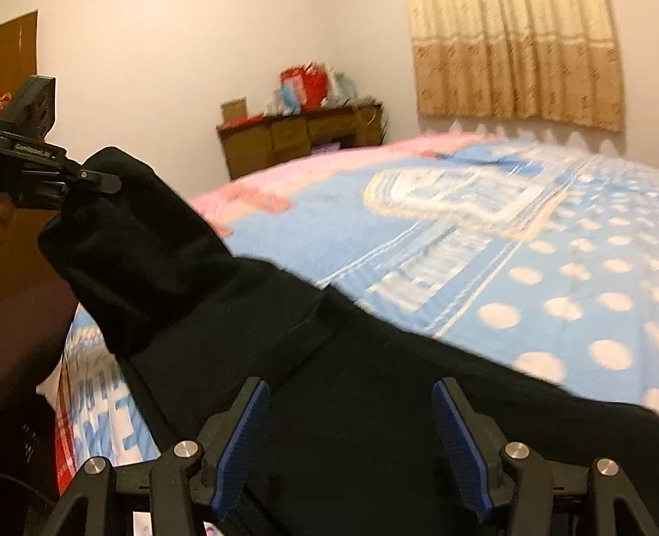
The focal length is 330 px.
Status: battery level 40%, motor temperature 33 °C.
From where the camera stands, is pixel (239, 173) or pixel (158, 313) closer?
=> Pixel (158, 313).
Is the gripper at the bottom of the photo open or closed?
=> The gripper is open.
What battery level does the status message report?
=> 40%
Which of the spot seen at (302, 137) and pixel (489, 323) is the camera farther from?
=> The spot seen at (302, 137).
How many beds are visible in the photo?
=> There is one bed visible in the photo.
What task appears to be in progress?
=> A piece of black fabric appears to be being handled over a bed, possibly in order to fold it or lay it out.
